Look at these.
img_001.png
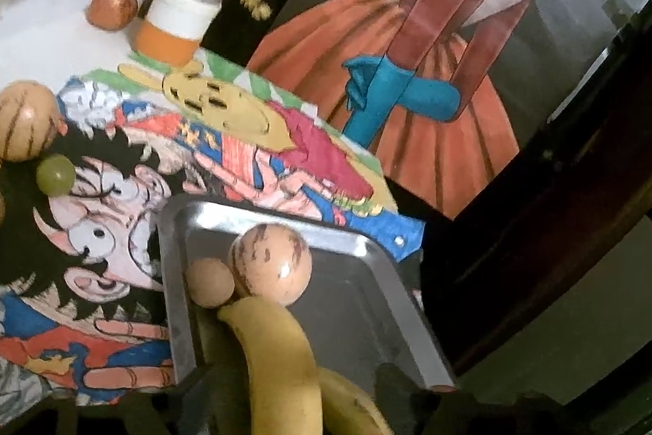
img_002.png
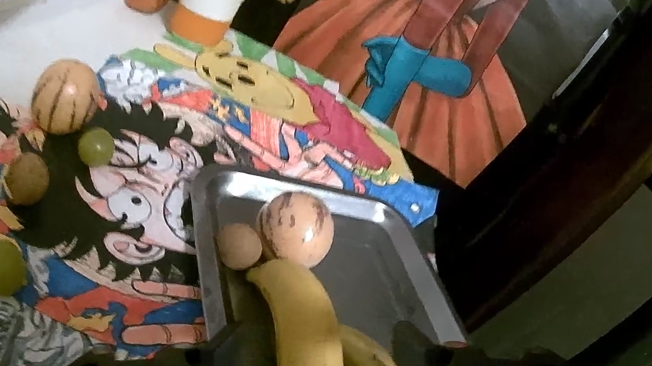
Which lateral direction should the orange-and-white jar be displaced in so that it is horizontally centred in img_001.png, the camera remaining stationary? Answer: right
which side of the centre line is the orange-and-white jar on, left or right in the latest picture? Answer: left
